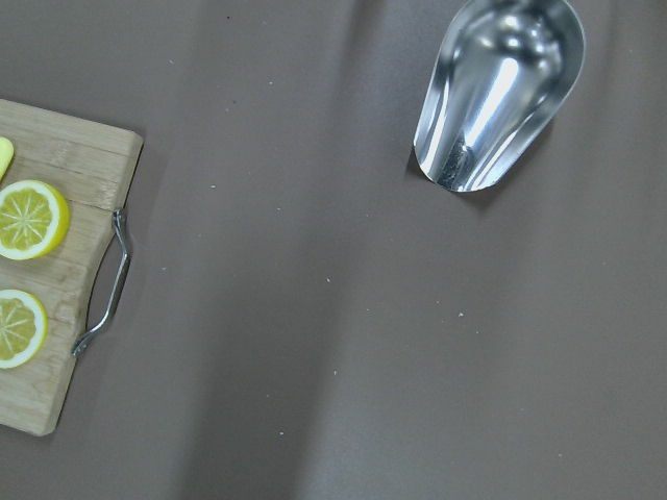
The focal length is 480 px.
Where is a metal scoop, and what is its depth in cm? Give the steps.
Pixel: (499, 88)
Edges: (433, 72), (557, 111)
Size in the image = sqrt((557 - 433)^2 + (111 - 72)^2) = 130 px
Physical size: about 9.5 cm
Depth = focal length * physical size / size in the image = 480 * 9.5 / 130 = 35.1 cm
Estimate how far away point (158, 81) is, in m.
0.40
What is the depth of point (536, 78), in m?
0.36
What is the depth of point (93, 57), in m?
0.40
